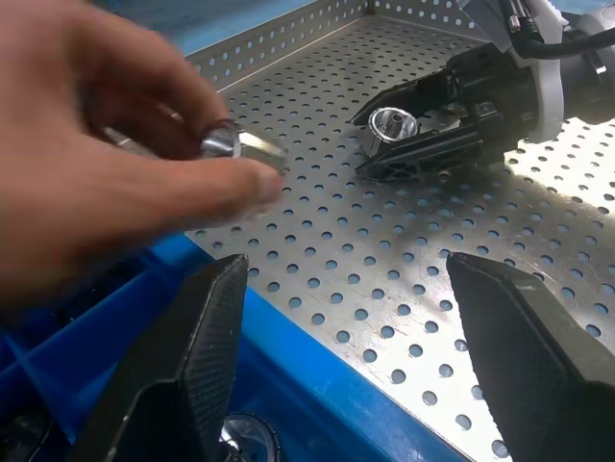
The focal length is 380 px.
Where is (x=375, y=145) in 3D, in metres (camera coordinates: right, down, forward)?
(0.046, -0.060, 0.252)

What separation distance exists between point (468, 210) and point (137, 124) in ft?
0.616

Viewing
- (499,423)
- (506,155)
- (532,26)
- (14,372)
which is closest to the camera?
(499,423)

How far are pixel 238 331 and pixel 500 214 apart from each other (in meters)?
0.192

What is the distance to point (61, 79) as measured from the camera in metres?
0.092

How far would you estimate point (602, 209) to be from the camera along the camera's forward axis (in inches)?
8.94

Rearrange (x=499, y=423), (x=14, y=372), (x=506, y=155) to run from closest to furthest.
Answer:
(x=499, y=423)
(x=14, y=372)
(x=506, y=155)

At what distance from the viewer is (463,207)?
23.1 cm

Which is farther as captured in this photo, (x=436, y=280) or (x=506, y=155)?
(x=506, y=155)

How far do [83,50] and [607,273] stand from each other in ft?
0.822

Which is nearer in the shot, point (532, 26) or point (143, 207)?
point (143, 207)

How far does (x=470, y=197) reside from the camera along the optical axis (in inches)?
9.30

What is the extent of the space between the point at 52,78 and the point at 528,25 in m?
0.182

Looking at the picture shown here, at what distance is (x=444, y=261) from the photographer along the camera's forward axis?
0.204 metres

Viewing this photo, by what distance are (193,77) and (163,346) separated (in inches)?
3.95

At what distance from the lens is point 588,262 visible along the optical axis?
200mm

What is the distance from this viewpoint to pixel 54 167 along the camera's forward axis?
0.080 metres

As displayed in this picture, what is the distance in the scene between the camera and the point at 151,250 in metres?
0.143

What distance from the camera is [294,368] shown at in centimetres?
11.0

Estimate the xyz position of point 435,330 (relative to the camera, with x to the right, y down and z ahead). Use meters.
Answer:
(0.061, 0.045, 0.176)

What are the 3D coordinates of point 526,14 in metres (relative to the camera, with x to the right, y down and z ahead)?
(0.099, -0.100, 0.166)

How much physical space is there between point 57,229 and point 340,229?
16.1 cm
